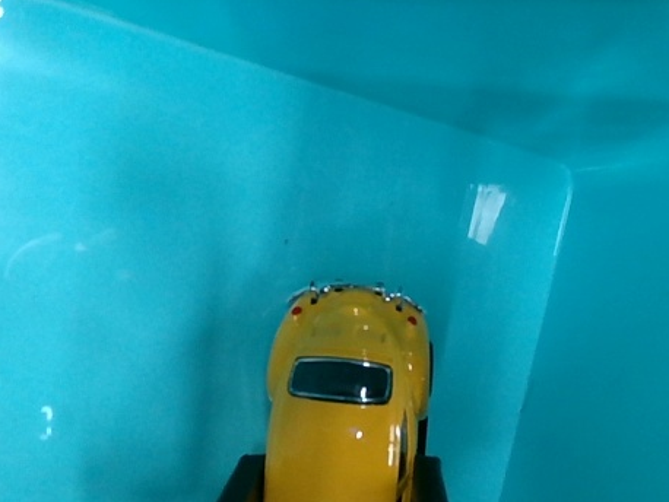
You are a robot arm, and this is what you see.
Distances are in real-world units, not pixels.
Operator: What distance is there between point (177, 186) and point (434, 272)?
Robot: about 3.4 in
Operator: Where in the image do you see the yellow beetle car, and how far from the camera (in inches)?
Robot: (339, 460), 5.3 in
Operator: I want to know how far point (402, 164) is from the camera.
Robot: about 7.2 in
